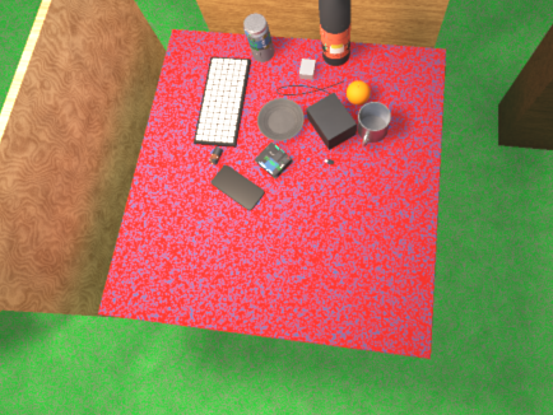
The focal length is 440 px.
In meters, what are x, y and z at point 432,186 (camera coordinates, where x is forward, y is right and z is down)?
(1.206, 0.443, -0.060)

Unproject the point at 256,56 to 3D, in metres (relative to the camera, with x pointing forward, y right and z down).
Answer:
(1.370, -0.060, -0.471)

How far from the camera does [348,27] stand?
1207 mm

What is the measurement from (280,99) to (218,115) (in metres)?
0.195

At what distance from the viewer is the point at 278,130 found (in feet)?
4.330

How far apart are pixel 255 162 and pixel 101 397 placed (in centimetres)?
122.9

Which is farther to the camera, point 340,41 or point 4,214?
point 340,41

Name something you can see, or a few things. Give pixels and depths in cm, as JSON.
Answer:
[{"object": "plate", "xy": [280, 119], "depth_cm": 132.9}, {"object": "phone", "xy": [237, 187], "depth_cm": 128.4}, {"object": "jar", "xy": [259, 37], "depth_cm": 127.6}, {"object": "box", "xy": [331, 121], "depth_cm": 122.9}]

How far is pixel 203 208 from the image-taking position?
4.235 feet

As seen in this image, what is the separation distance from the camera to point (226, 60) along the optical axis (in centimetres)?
139.9

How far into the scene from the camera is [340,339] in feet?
3.720

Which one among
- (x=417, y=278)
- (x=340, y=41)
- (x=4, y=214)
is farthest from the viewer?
(x=340, y=41)

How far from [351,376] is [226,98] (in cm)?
115.5

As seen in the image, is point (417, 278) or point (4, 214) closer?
point (4, 214)

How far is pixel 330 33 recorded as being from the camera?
1.211m

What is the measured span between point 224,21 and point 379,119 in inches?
33.07

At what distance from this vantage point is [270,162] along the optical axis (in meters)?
1.270

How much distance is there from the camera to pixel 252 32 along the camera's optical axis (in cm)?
125.9
